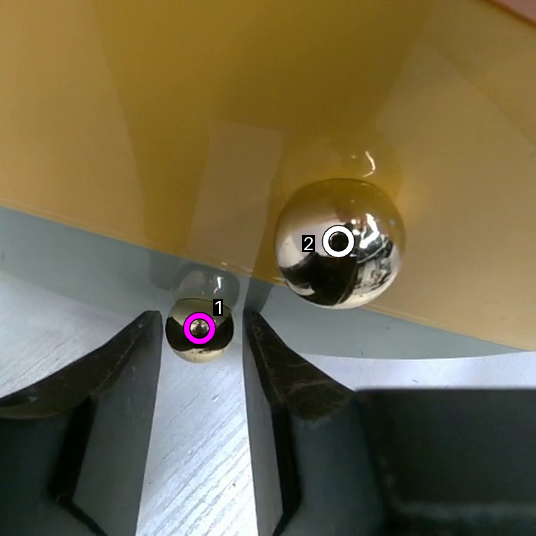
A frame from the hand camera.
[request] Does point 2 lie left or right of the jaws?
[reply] Right.
